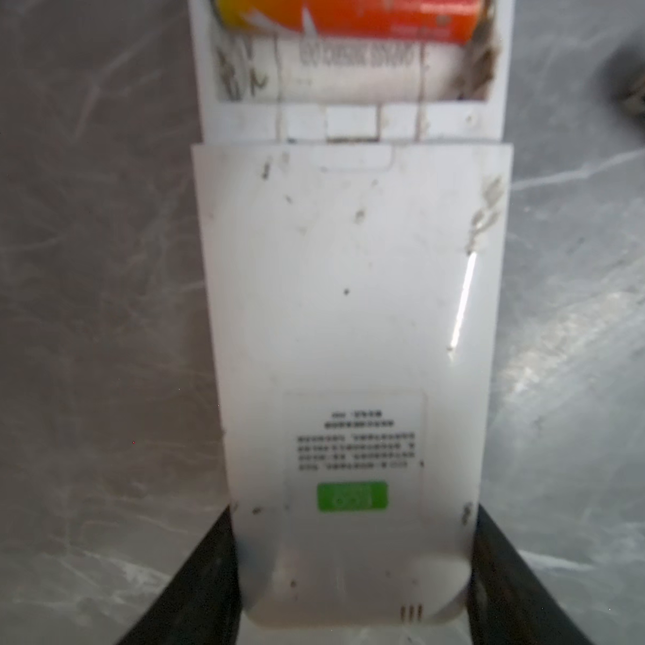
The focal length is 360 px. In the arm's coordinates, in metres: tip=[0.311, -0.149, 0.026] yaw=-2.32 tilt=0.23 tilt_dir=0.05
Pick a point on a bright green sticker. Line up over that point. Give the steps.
Bright green sticker: at (352, 495)
Where the gripper would land: (352, 525)
Gap right in the image ≈ 0.003 m
Gap up in the image ≈ 0.022 m
Image right, in the arm's axes = (cos(yaw), sin(yaw)) = (cos(-2.32), sin(-2.32)) = (-0.681, -0.732)
Image up, in the arm's axes = (-sin(yaw), cos(yaw)) = (0.732, -0.681)
Move = gap right × image right + gap up × image up = 0.003 × (-0.681, -0.732) + 0.022 × (0.732, -0.681) = (0.014, -0.017) m
Target = tip + move = (0.311, -0.149) + (0.014, -0.017) = (0.325, -0.166) m
Length of the move = √(0.014² + (-0.017)²) = 0.022 m
Lined up before the move (within 0.02 m)? 0.022 ≥ 0.02, so no
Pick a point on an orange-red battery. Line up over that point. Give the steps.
Orange-red battery: at (445, 21)
Where the gripper would land: (352, 525)
Gap right in the image ≈ 0.017 m
Gap up in the image ≈ 0.103 m
Image right, in the arm's axes = (cos(yaw), sin(yaw)) = (cos(-2.32), sin(-2.32)) = (-0.681, -0.732)
Image up, in the arm's axes = (-sin(yaw), cos(yaw)) = (0.732, -0.681)
Move = gap right × image right + gap up × image up = 0.017 × (-0.681, -0.732) + 0.103 × (0.732, -0.681) = (0.064, -0.083) m
Target = tip + move = (0.311, -0.149) + (0.064, -0.083) = (0.375, -0.232) m
Length of the move = √(0.064² + (-0.083)²) = 0.105 m
Lined up before the move (within 0.02 m)? 0.105 ≥ 0.02, so no
